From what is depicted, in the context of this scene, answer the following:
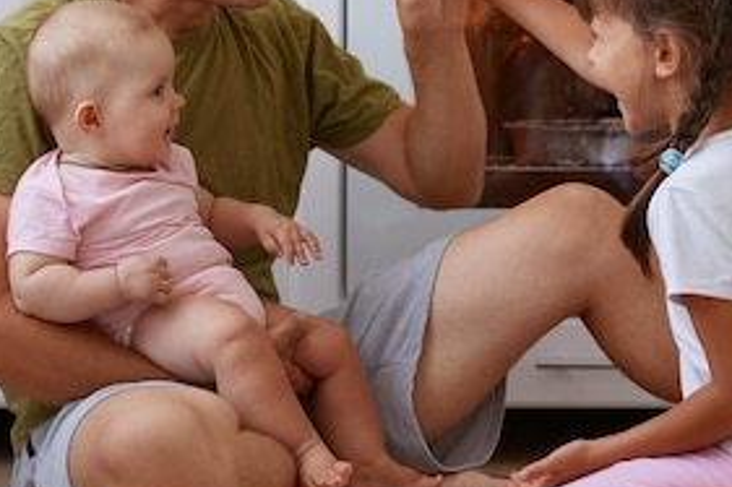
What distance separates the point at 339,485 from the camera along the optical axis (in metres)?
2.01

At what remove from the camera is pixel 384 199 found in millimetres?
2702

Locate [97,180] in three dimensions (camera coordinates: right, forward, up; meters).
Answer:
(-0.26, 2.06, 0.06)

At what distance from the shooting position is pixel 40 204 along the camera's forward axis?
6.70ft

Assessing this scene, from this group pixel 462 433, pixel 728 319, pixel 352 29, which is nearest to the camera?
pixel 728 319

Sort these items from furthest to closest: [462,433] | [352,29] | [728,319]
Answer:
[352,29], [462,433], [728,319]

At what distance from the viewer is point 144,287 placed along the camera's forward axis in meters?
2.01

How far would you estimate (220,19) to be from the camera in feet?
7.51

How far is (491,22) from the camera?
8.99 ft

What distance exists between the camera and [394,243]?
2.71m

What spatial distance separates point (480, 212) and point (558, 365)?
0.22 metres

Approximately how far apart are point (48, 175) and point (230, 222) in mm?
213

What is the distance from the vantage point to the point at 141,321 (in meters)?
2.10

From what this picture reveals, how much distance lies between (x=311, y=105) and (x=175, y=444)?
1.86 ft

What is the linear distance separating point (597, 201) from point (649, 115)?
0.21 meters

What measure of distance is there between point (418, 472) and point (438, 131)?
14.6 inches

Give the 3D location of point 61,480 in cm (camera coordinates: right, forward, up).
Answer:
(-29, 204, -23)

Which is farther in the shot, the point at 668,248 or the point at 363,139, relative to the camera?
the point at 363,139

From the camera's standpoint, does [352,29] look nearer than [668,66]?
No

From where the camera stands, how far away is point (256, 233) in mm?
2156

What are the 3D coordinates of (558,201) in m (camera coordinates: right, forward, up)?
(0.20, 2.22, 0.04)

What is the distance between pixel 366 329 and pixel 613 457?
36 centimetres
